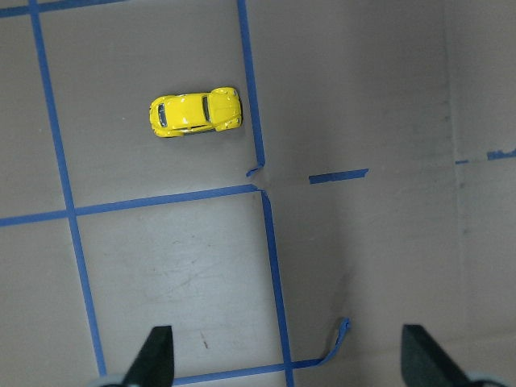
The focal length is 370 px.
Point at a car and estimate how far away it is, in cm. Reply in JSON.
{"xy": [176, 116], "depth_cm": 41.9}
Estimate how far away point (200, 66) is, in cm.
45.0
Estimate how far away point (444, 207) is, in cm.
47.1
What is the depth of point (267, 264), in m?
0.477
